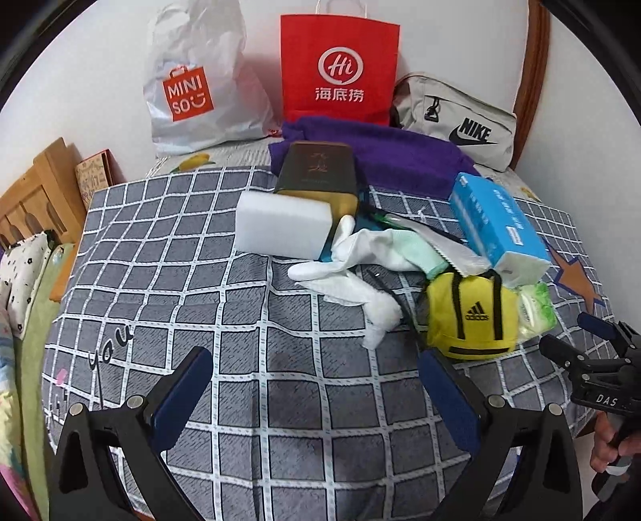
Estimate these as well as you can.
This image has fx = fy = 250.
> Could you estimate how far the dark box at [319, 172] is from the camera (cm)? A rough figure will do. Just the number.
23
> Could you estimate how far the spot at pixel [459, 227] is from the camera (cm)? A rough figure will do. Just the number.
29
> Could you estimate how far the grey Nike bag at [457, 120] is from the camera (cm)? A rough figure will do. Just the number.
39
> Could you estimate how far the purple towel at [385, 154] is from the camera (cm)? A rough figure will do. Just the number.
39
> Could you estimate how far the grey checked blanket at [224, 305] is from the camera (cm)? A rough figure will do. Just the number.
19
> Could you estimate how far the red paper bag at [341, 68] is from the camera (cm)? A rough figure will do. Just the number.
34
